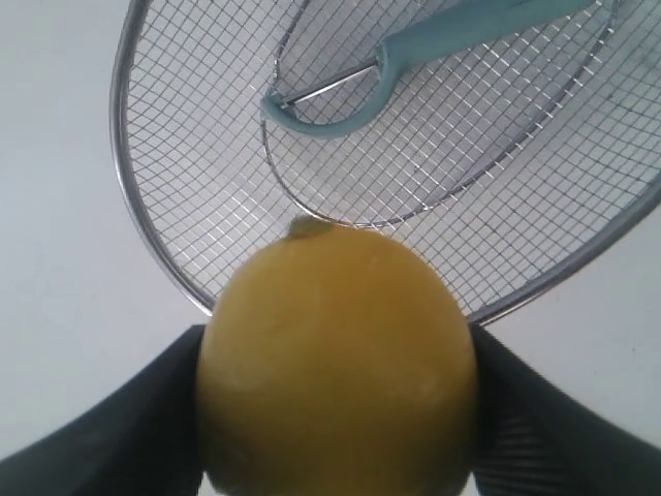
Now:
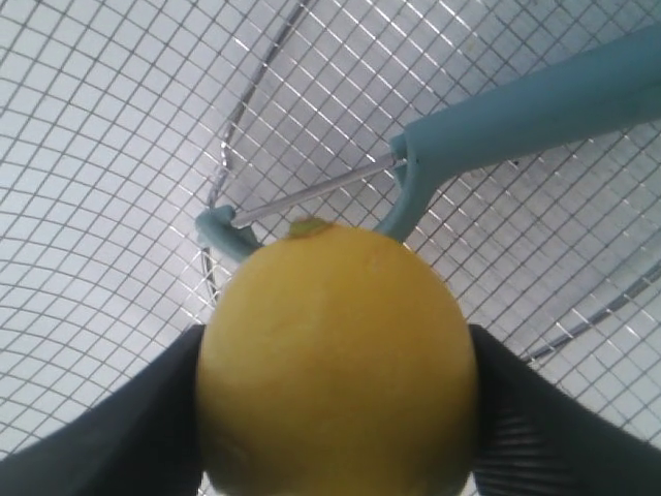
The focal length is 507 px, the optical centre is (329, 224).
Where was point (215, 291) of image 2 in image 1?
[267, 153]
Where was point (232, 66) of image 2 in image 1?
[282, 11]
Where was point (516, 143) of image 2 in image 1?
[444, 44]
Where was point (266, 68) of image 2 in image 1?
[302, 12]
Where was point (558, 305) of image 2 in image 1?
[478, 155]
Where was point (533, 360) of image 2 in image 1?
[465, 192]
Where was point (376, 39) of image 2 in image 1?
out of view
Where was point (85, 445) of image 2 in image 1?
on the gripper
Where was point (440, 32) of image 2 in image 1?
out of view
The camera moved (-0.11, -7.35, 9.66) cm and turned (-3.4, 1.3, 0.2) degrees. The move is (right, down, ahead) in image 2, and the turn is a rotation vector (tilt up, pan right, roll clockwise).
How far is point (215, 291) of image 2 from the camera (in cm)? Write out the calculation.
Match in image 1: (267, 153)
Lens distortion: small
Without the rotation = (267, 153) rotated by (3.4, -1.3, -0.2) degrees = (254, 122)
Disparity in y = 122 - 291 = -169 px
Pixels from centre = 122 - 224 = -102 px
Depth = (focal length × move down - pixels from centre × move ahead) / disparity = (507 × (-7.35) - (-102) × 9.66) / (-169) = (-3726.45 - (-985.32)) / (-169) = -2741.13 / (-169) = 16.2 cm
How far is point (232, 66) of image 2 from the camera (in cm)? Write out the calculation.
Match in image 1: (282, 11)
Lens distortion: small
Without the rotation = (282, 11) rotated by (3.4, -1.3, -0.2) degrees = (268, -26)
Disparity in y = -26 - 66 = -92 px
Pixels from centre = -26 - 224 = -250 px
Depth = (focal length × move down - pixels from centre × move ahead) / disparity = (507 × (-7.35) - (-250) × 9.66) / (-92) = (-3726.45 - (-2415)) / (-92) = -1311.45 / (-92) = 14.3 cm
